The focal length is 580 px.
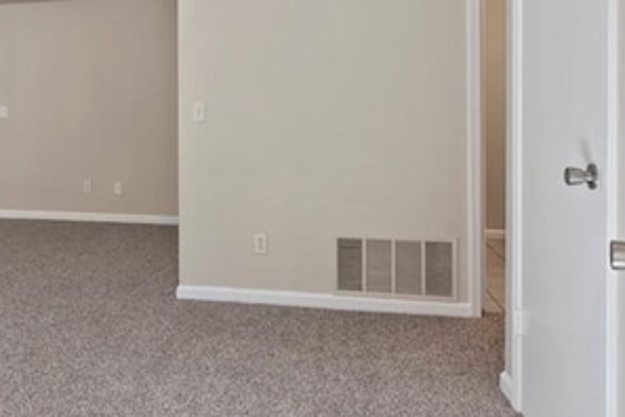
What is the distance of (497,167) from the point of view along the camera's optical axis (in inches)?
213

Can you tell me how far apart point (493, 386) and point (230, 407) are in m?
1.08

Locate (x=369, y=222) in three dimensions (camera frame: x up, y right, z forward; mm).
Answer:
(-55, 279, 3475)

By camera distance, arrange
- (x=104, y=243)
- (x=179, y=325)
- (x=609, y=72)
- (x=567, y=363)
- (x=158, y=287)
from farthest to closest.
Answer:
(x=104, y=243), (x=158, y=287), (x=179, y=325), (x=567, y=363), (x=609, y=72)

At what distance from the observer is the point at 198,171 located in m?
3.43

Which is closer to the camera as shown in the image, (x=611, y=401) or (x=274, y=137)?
(x=611, y=401)

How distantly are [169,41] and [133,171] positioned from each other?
138 cm

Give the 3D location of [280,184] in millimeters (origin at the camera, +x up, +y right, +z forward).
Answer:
(149, -204, 3438)

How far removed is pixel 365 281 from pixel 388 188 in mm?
536

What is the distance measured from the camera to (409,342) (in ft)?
10.3

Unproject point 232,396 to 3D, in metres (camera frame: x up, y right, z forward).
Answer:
(-0.72, -0.34, 2.41)

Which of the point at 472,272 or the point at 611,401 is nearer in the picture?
the point at 611,401

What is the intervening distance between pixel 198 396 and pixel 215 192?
1358 mm

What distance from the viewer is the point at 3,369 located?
242 centimetres

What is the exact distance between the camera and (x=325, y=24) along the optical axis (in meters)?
3.26

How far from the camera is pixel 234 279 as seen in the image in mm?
3535

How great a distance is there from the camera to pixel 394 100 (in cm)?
334

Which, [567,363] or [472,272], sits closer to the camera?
[567,363]

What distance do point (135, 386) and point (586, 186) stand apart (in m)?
1.74

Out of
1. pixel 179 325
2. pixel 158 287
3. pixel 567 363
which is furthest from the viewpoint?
pixel 158 287

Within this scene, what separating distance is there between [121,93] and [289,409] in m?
4.17

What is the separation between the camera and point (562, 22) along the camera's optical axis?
1929 mm

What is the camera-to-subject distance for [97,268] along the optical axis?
4.06 metres
